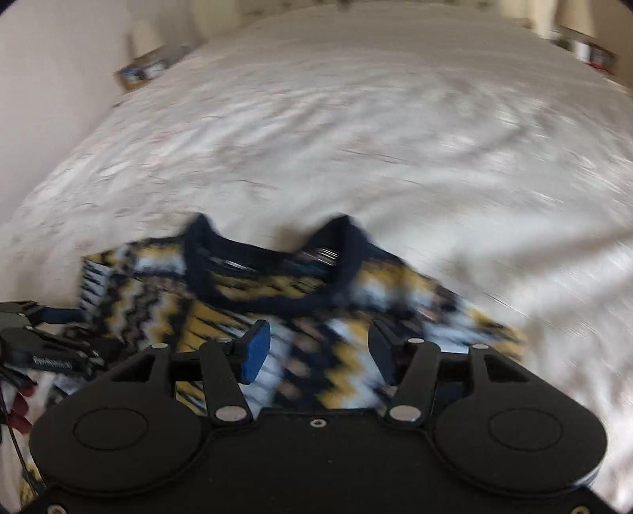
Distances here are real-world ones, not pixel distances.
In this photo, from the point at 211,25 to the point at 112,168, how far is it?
1.22 m

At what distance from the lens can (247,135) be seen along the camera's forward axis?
1.351 ft

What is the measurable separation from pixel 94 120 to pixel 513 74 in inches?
71.80

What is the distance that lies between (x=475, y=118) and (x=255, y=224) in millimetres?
355

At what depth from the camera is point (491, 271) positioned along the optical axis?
208 millimetres

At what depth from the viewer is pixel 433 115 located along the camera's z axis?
1.224 feet

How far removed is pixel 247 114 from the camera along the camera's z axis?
0.46m

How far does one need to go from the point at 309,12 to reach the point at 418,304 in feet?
4.39

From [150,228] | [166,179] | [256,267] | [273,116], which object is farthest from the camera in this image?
[273,116]

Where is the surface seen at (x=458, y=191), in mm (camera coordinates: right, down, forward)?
(138, -69, 266)

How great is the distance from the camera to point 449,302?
198 mm

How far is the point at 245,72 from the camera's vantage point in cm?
65.6

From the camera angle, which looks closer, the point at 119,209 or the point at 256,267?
the point at 256,267

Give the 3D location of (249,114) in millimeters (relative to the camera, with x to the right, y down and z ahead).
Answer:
(-127, -257, 463)

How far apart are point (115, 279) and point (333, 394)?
0.828ft

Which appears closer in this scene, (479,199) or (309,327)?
(309,327)

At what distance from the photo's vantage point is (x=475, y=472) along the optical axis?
0.118 ft

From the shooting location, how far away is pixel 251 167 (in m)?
0.35

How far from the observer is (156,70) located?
1.19 m

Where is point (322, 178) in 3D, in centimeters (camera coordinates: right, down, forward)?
(0.1, -8.9, 30.9)

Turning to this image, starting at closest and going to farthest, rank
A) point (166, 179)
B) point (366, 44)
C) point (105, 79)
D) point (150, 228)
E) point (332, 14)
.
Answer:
point (150, 228) → point (166, 179) → point (366, 44) → point (332, 14) → point (105, 79)

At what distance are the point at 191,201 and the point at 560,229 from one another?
16.02 inches

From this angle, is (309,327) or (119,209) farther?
(119,209)
